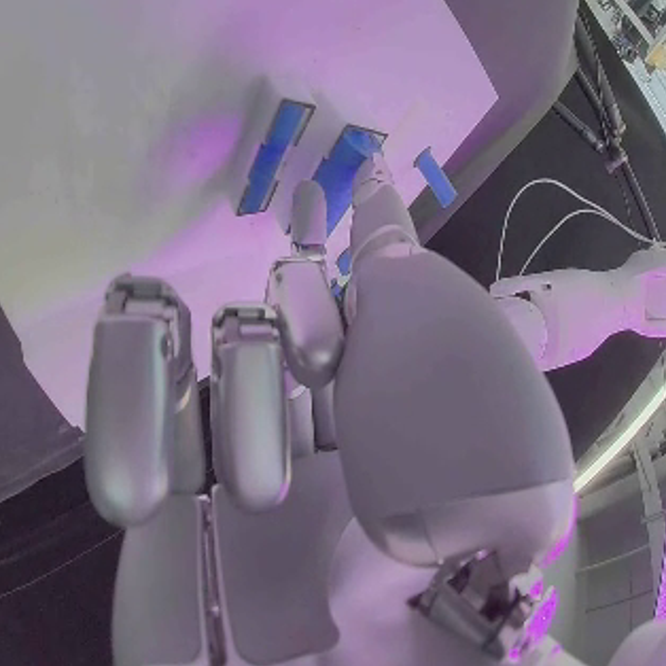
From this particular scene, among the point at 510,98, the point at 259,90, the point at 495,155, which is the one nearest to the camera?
the point at 259,90

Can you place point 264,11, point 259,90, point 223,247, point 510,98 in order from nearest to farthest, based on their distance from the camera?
point 264,11
point 259,90
point 223,247
point 510,98

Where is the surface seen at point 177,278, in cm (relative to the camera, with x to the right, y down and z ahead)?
(-9.2, -2.3, 15.5)

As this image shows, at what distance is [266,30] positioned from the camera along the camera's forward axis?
73mm

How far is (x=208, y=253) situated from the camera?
0.518 feet

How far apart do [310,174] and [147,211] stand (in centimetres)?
7.8

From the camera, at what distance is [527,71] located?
0.219 metres

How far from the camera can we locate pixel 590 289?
0.979 ft

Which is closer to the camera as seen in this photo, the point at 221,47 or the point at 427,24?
the point at 221,47

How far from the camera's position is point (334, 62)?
100 mm

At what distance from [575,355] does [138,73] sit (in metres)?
0.470

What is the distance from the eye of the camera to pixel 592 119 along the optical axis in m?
0.421

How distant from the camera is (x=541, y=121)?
1.575 feet

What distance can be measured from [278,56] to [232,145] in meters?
0.036

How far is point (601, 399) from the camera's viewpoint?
759 millimetres

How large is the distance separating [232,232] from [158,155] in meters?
0.070

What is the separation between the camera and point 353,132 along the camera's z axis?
0.381 feet

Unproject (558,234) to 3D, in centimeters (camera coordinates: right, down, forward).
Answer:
(58.8, -18.8, 57.7)

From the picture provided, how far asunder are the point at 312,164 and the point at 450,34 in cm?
10.8

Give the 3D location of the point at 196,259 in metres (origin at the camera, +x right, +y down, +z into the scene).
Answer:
(-0.080, -0.032, 0.154)

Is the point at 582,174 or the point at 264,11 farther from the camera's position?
the point at 582,174

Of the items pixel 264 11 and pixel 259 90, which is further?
pixel 259 90

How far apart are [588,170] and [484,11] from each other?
66.5cm
